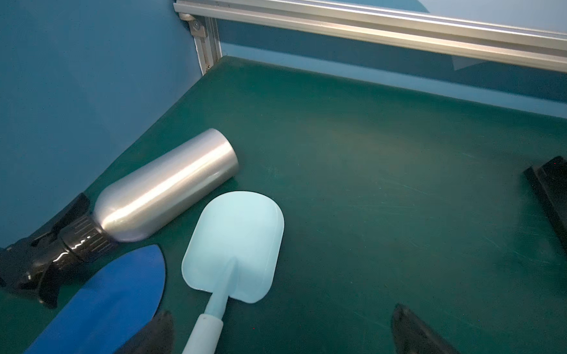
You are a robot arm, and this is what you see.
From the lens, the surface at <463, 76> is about 33.2 cm away.
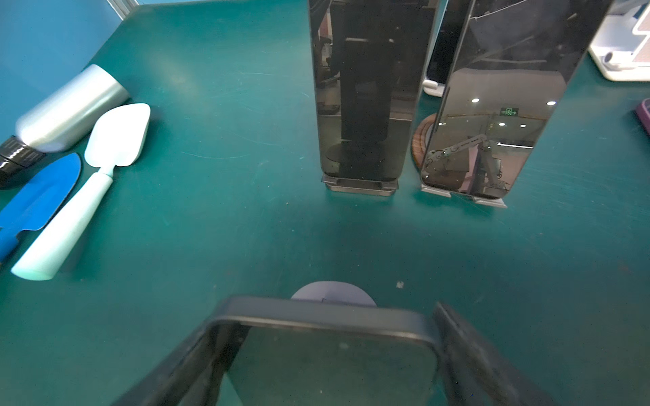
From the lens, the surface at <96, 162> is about 27.0 cm away.
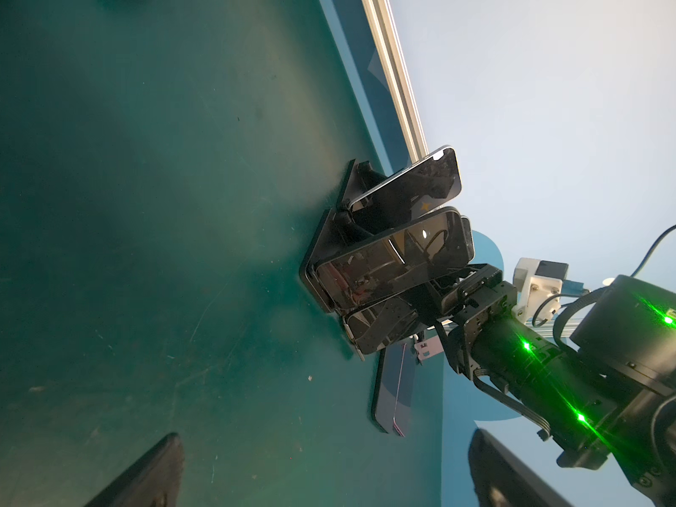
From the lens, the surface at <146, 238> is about 16.7 cm away.
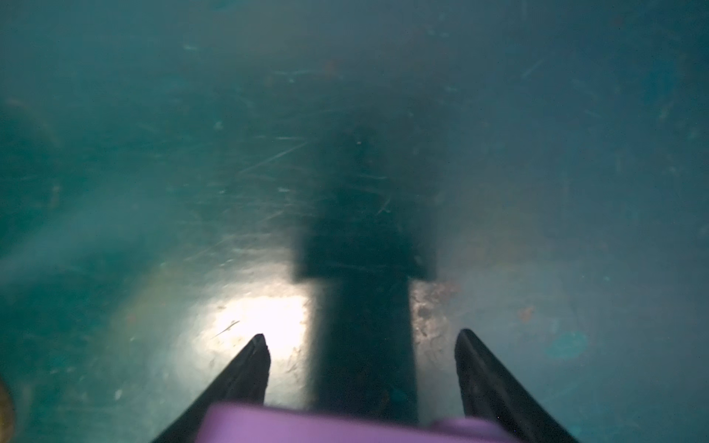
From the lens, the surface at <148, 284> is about 11.4 cm away.
